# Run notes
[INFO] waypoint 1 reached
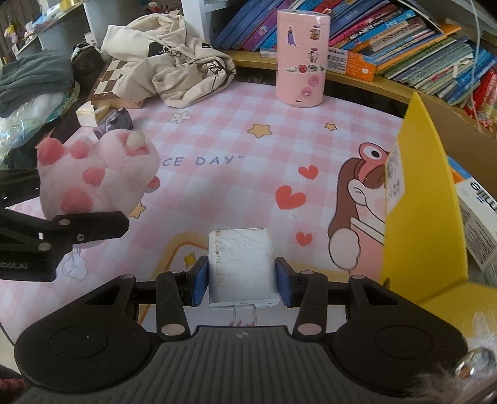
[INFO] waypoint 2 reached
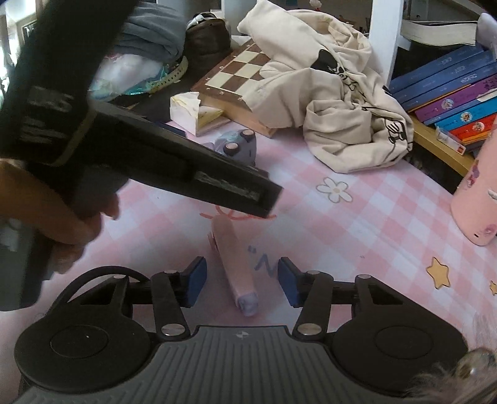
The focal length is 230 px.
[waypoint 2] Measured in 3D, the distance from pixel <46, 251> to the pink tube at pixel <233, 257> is 4.5 inches.
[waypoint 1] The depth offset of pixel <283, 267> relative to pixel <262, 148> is -7.3 inches.
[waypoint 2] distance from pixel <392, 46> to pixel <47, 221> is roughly 14.9 inches
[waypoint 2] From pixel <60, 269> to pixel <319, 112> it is 11.3 inches.
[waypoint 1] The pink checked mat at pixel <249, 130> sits 12.9 inches from the camera.
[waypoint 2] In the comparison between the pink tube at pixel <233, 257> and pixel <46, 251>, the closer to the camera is pixel <46, 251>.
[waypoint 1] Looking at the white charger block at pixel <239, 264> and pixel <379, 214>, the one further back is pixel <379, 214>.
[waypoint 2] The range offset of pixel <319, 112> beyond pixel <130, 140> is 6.5 inches.
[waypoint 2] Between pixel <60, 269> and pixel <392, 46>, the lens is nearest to pixel <60, 269>.
